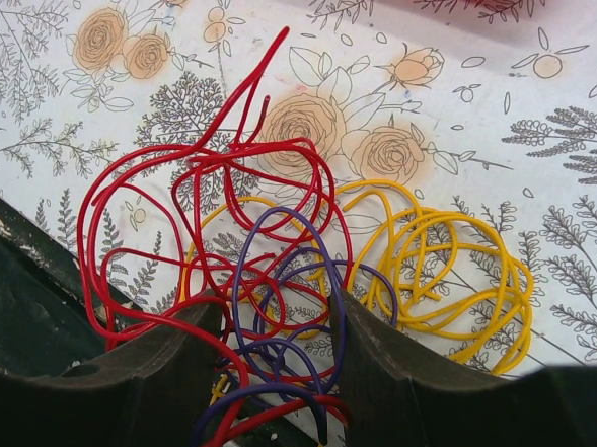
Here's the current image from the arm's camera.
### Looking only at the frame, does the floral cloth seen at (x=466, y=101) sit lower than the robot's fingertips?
No

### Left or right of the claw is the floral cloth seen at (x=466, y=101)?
Right

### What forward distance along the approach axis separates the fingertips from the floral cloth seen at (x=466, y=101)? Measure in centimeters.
~6.2cm

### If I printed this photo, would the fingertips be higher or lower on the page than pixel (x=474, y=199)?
Lower

